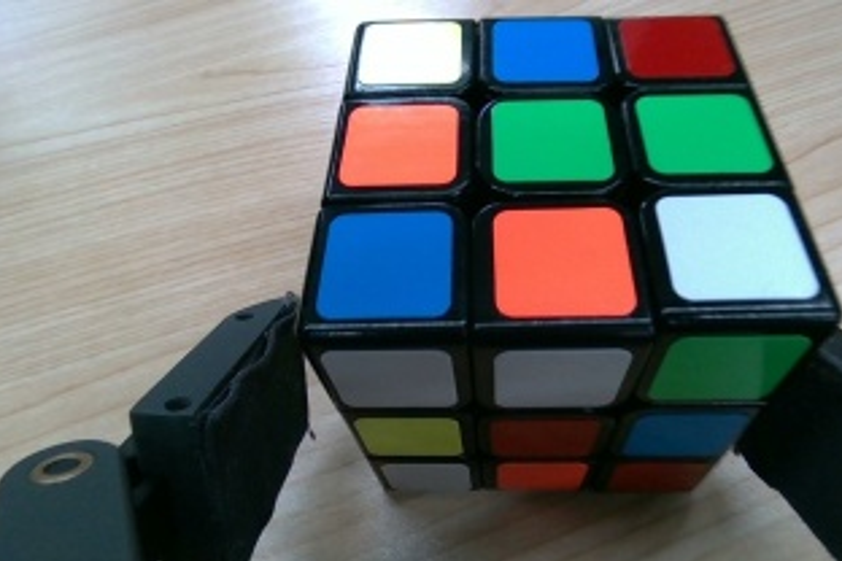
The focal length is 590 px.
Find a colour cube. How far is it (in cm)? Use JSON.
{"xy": [568, 306], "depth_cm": 5.8}
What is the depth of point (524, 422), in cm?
7.2
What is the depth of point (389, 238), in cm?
6.3
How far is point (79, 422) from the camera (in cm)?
11.9
